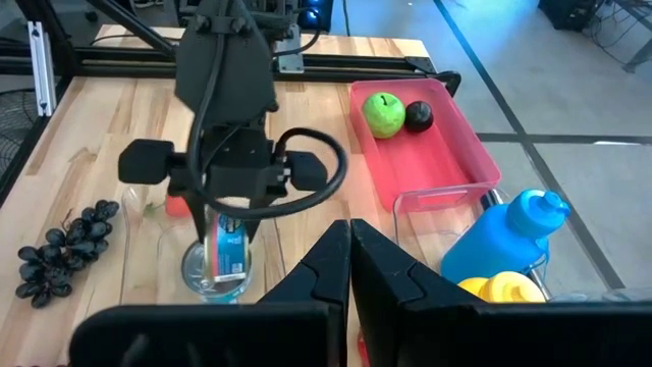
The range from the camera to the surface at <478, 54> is 252.3 centimetres.
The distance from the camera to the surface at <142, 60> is 66.1 centimetres.
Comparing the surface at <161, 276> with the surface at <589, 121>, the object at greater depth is the surface at <589, 121>.
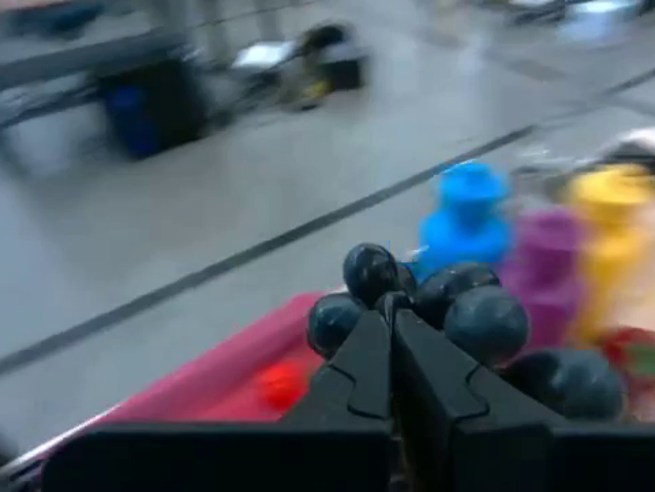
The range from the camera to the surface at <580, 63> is 332.2 centimetres.
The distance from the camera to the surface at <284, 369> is 40.6 centimetres.
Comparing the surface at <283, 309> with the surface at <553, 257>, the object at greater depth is the surface at <283, 309>.
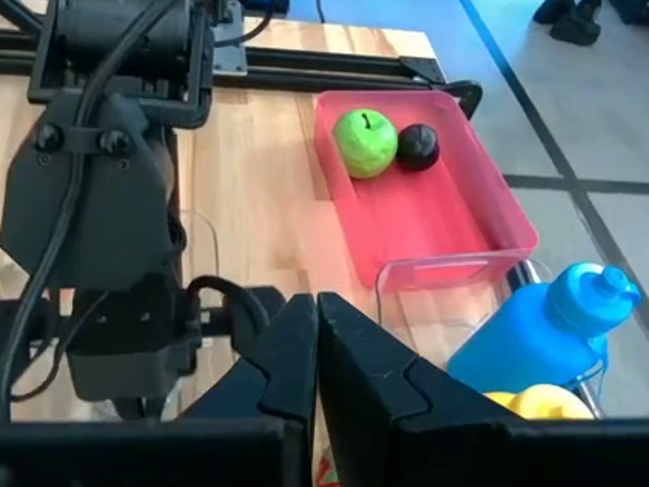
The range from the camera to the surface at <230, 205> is 56.4 centimetres.
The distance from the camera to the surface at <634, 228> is 201.0 centimetres.
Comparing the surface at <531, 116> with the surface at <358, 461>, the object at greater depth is the surface at <531, 116>.
